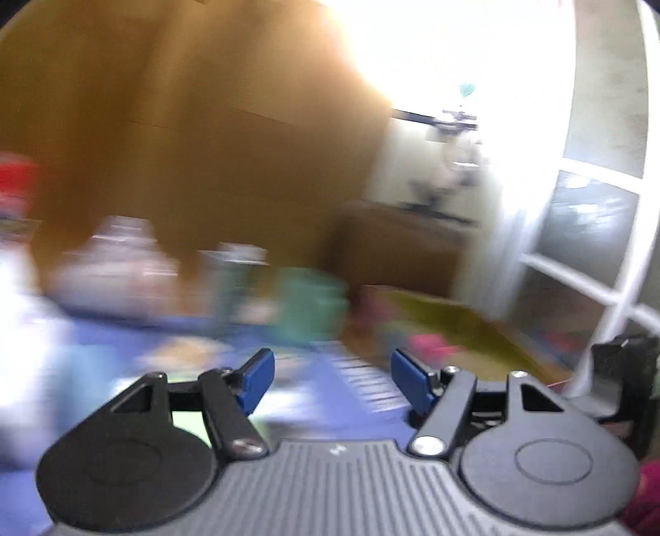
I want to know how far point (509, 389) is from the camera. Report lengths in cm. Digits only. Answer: 7.6
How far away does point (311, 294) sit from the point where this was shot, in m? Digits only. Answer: 0.426
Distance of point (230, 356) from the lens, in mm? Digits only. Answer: 335
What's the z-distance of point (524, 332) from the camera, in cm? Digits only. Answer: 67.3
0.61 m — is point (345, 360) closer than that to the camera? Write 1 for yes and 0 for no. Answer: 1
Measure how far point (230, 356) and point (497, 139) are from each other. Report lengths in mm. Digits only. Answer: 732
